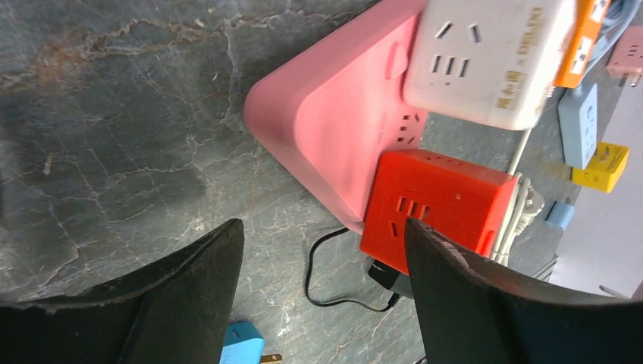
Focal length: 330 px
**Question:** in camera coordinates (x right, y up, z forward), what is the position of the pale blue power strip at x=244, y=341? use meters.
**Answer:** [-0.048, -0.092, 0.190]

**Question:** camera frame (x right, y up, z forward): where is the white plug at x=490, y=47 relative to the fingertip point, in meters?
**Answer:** [0.070, 0.075, -0.014]

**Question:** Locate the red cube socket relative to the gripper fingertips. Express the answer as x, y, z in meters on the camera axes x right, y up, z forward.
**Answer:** [0.052, 0.016, 0.008]

